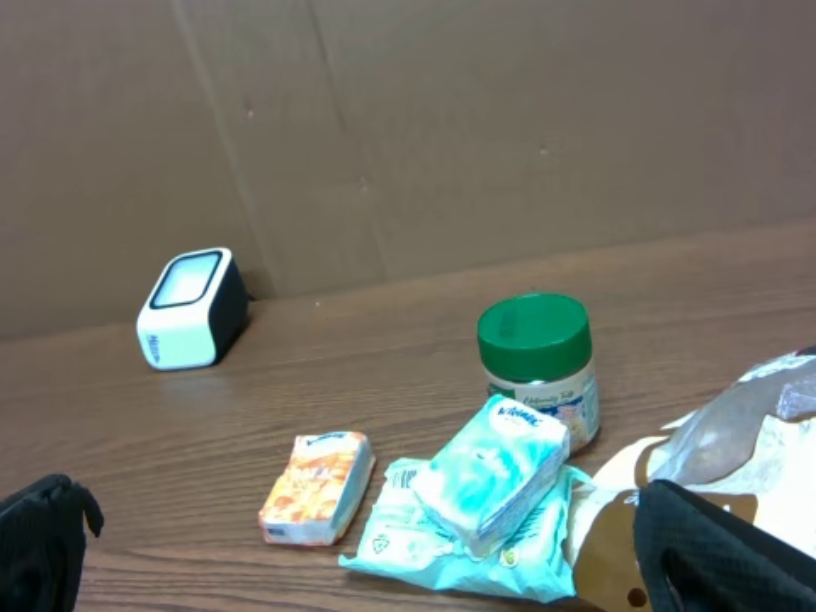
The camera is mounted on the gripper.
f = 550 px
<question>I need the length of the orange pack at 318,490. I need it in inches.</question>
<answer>approximately 3 inches</answer>
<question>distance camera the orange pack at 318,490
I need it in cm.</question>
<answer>approximately 33 centimetres</answer>
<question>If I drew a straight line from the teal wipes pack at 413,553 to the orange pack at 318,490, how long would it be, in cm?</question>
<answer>approximately 8 centimetres</answer>
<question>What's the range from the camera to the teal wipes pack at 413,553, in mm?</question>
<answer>approximately 280 millimetres</answer>
